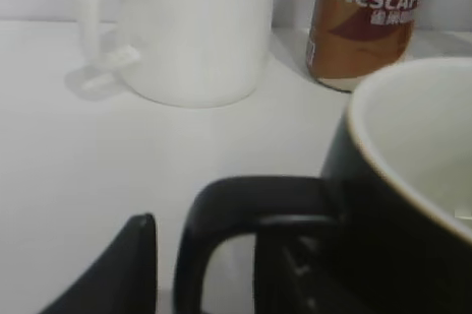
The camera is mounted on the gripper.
Compute the up-down displacement of the mug handle near column 233, row 207 from the gripper's pointing axis in the gripper frame.
[A] down: 0.021 m
[B] up: 0.021 m
Answer: [B]
How far do I need to slide sideways to line up with the mug handle near column 233, row 207 in m?
Answer: Right: 0.006 m.
